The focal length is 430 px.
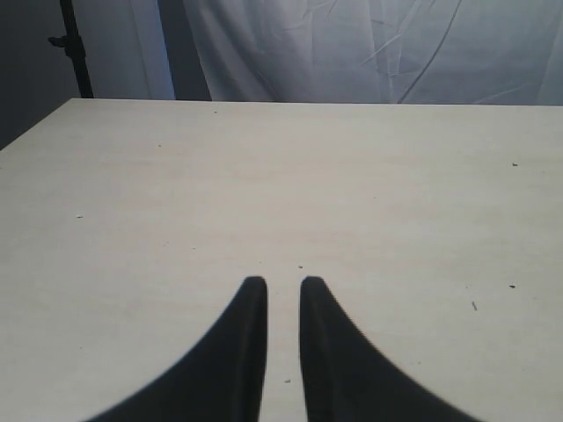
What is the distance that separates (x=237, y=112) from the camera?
2.153ft

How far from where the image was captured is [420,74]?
78.1 cm

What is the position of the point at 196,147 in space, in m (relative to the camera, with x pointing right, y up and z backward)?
(-0.110, 0.058, -0.567)

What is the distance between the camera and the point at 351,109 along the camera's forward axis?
65.5 cm

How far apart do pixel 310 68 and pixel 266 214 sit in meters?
0.471

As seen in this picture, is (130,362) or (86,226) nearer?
(130,362)

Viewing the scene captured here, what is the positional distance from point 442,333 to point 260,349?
0.259 meters

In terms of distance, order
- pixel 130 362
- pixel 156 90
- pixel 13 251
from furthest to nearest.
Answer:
pixel 156 90 > pixel 13 251 > pixel 130 362

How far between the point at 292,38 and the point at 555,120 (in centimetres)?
45.2

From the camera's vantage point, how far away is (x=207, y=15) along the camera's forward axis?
2.878 feet

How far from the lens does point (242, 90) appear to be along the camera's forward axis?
952 mm

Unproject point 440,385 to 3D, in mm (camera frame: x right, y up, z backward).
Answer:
(103, -125, -282)

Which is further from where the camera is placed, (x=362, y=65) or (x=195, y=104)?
(x=362, y=65)

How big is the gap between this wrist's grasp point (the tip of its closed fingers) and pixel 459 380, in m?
0.221

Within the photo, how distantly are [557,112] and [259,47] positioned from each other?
0.523 metres

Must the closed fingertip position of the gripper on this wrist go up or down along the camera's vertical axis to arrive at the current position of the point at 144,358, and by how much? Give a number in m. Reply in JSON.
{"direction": "down", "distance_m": 0.085}

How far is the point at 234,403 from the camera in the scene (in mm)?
62

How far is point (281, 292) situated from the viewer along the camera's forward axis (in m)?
0.351

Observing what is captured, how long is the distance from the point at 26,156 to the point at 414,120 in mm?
519

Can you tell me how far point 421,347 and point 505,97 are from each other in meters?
0.625

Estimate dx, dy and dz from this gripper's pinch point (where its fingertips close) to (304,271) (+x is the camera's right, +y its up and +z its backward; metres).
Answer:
(0.019, -0.037, -0.251)

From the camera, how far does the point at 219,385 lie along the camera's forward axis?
2.66 inches

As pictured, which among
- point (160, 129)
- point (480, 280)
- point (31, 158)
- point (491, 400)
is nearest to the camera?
point (491, 400)

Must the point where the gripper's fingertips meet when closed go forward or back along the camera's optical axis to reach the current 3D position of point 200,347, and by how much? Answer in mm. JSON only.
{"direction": "back", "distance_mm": 39}

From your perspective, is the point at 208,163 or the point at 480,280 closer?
the point at 480,280

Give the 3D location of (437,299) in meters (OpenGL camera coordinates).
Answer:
(0.124, -0.085, -0.342)

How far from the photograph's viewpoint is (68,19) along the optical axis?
29.35 inches
